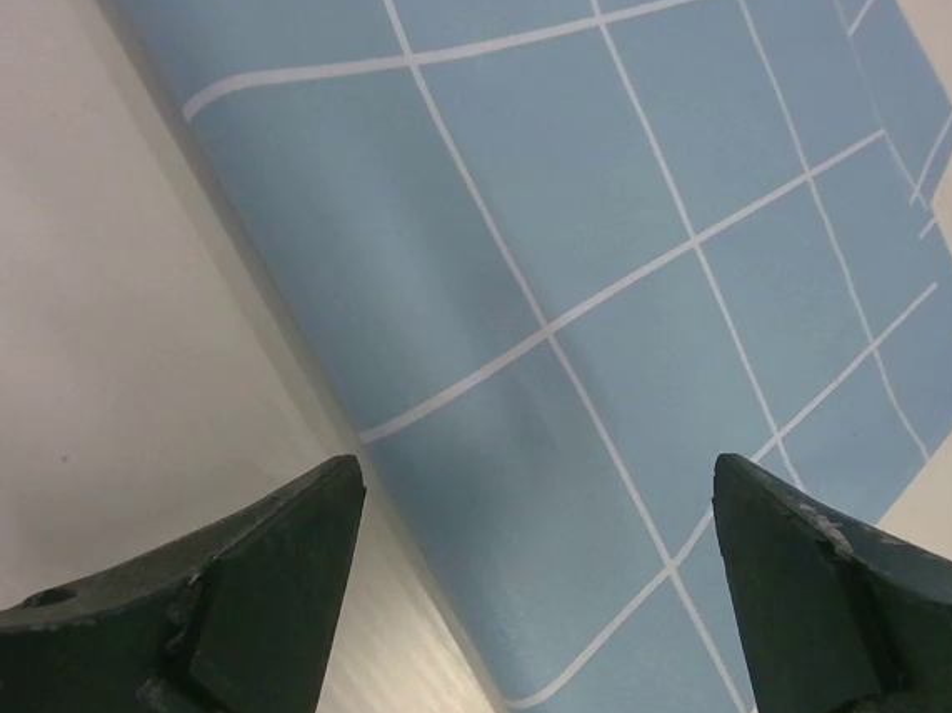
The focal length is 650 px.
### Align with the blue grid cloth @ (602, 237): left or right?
right

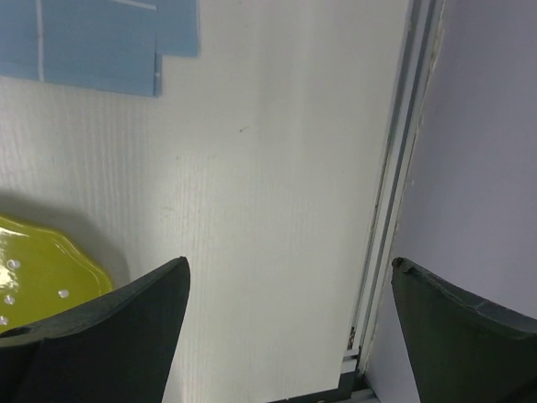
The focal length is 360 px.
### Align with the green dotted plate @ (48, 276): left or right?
left

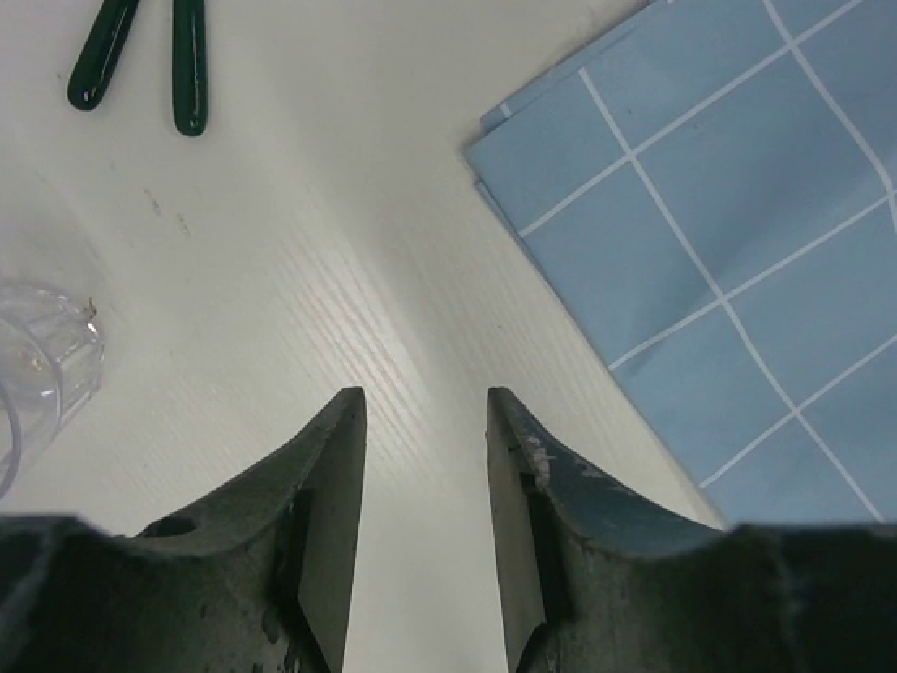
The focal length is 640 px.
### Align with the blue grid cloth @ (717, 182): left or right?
right

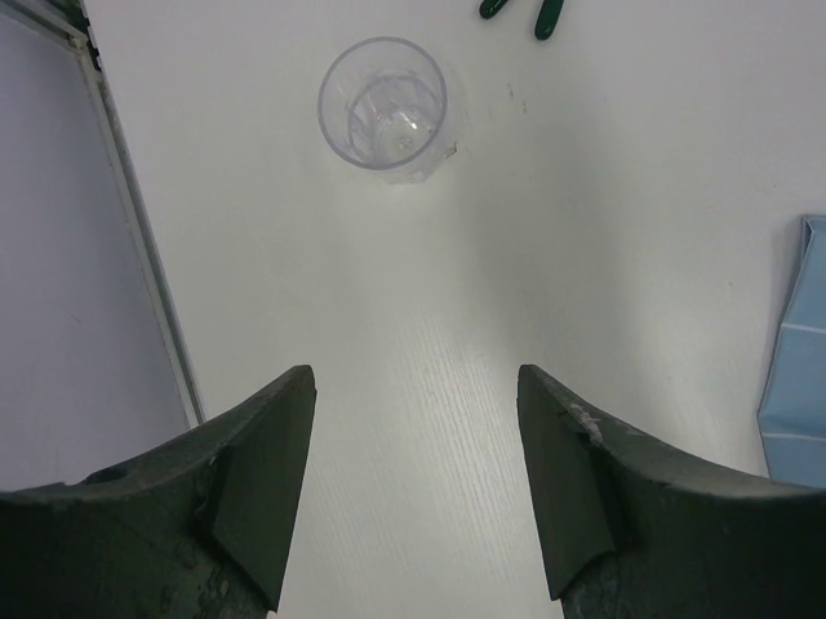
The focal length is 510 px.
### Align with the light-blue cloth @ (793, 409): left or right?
right

